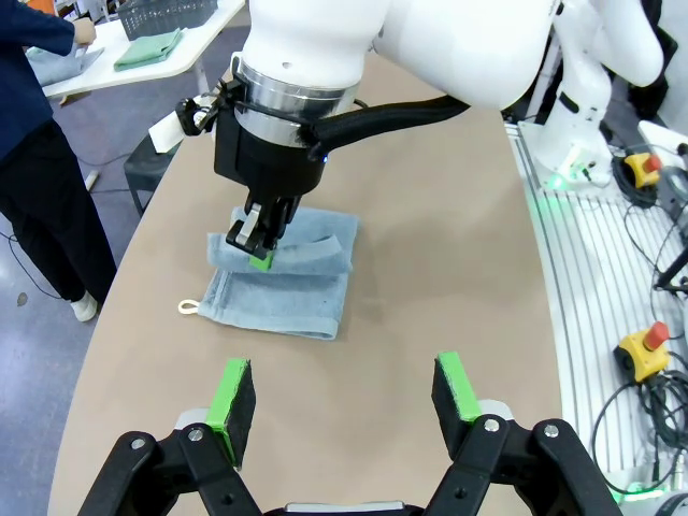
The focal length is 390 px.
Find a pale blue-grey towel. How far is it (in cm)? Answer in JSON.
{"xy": [312, 296], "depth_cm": 47.7}
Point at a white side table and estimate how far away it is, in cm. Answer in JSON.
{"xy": [161, 66], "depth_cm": 86.8}
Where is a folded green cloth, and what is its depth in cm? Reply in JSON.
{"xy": [149, 48], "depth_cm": 88.6}
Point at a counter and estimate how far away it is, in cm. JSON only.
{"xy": [429, 215], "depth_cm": 54.9}
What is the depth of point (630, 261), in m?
0.669
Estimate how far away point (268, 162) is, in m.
0.286
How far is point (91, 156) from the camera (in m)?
2.020
